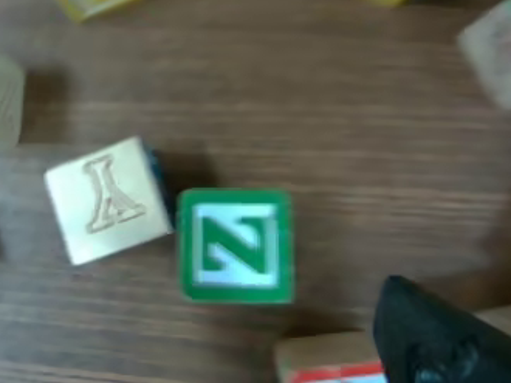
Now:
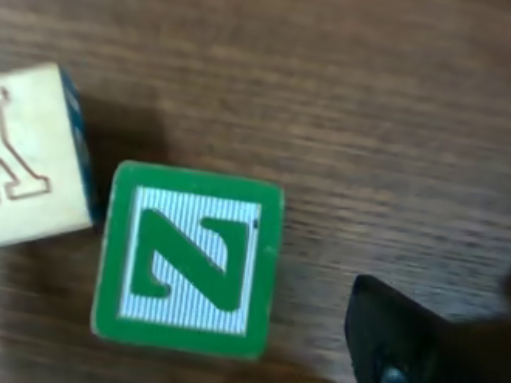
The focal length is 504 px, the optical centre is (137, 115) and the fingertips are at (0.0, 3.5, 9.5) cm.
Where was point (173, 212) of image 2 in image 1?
[221, 217]
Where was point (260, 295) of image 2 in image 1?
[285, 262]
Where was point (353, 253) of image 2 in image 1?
[363, 234]
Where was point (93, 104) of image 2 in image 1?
[164, 156]
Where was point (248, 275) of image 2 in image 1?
[274, 249]
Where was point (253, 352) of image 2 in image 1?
[284, 298]
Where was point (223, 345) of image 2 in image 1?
[264, 295]
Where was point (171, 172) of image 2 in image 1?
[214, 193]
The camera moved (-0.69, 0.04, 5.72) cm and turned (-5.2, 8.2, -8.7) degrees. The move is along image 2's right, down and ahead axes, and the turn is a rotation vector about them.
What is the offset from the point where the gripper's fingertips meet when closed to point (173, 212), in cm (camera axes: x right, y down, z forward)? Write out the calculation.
In image 1: (221, 217)
Lens distortion: small
Corrected for the turn = (221, 217) rotated by (5.2, -8.2, 8.7) degrees = (135, 175)
Shift in x = 135 - 173 = -38 px
Pixels from centre = 135 - 137 = -2 px
Depth = (focal length * move right - pixels from centre * move ahead) / shift = (504 * (-0.69) - (-2) * 5.72) / (-38) = (-347.76 - (-11.44)) / (-38) = -336.32 / (-38) = 8.9 cm
Right of the camera = (x - centre x) * depth / focal length = (173 - 137) * 8.9 / 504 = 0.6 cm
Down from the camera = (y - centre y) * depth / focal length = (212 - 115) * 8.9 / 504 = 1.7 cm
Offset = (right, down, depth) - fingertips = (0.6, 1.7, 8.9) - (0.0, 3.5, 9.5) = (0.6, -1.8, -0.6) cm
Would closing now pinch that exact spot? no
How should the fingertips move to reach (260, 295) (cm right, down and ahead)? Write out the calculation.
In image 1: (285, 262)
Lens distortion: small
Corrected for the turn = (285, 262) rotated by (5.2, -8.2, 8.7) degrees = (188, 224)
Shift in x = 188 - 260 = -72 px
Pixels from centre = 188 - 137 = 51 px
Depth = (focal length * move right - pixels from centre * move ahead) / shift = (504 * (-0.69) - 51 * 5.72) / (-72) = (-347.76 - 291.72) / (-72) = -639.48 / (-72) = 8.9 cm
Right of the camera = (x - centre x) * depth / focal length = (260 - 137) * 8.9 / 504 = 2.2 cm
Down from the camera = (y - centre y) * depth / focal length = (295 - 115) * 8.9 / 504 = 3.2 cm
Offset = (right, down, depth) - fingertips = (2.2, 3.2, 8.9) - (0.0, 3.5, 9.5) = (2.2, -0.3, -0.6) cm
Would closing now pinch that exact spot? maybe
